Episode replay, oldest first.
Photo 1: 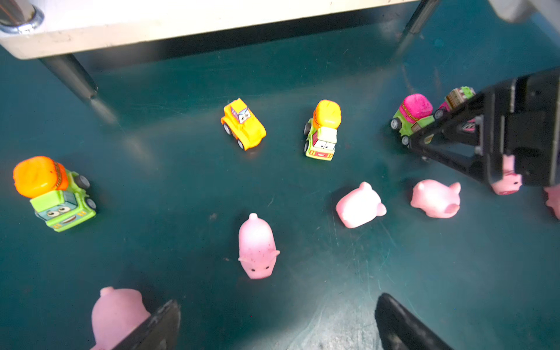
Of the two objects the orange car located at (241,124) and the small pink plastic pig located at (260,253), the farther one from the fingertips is the orange car.
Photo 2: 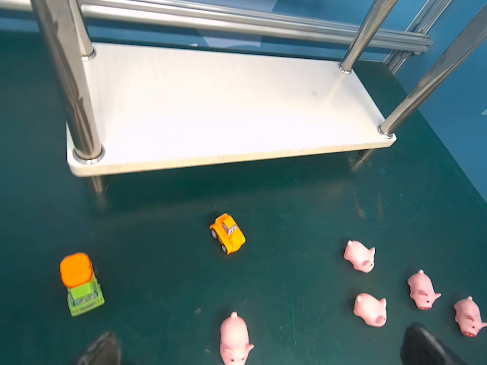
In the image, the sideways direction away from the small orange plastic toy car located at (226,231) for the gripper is right.
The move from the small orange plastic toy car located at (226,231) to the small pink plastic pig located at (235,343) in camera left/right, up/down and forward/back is 1.5 centimetres right, 9.7 centimetres down and 5.8 centimetres back.
